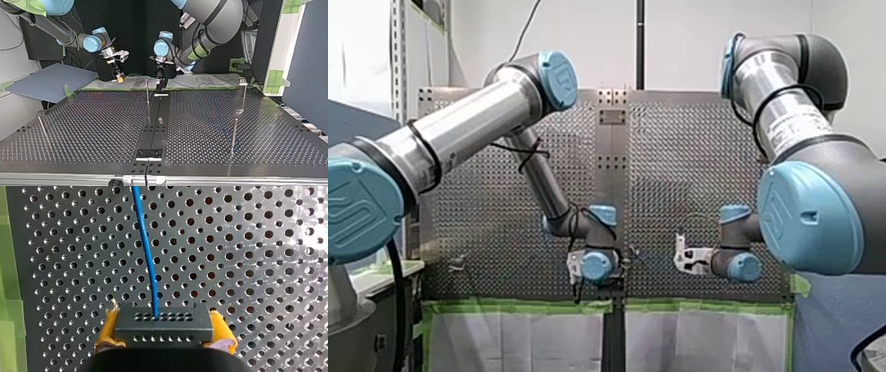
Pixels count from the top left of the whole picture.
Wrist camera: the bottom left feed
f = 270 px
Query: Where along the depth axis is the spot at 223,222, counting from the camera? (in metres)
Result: approximately 0.29 m
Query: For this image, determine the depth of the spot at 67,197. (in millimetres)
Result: approximately 312 mm
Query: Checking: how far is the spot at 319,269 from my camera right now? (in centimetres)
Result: approximately 28 cm
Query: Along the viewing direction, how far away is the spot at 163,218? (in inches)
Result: approximately 12 in
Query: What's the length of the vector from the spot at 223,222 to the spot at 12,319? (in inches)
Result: approximately 11 in
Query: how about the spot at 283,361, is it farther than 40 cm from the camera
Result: no
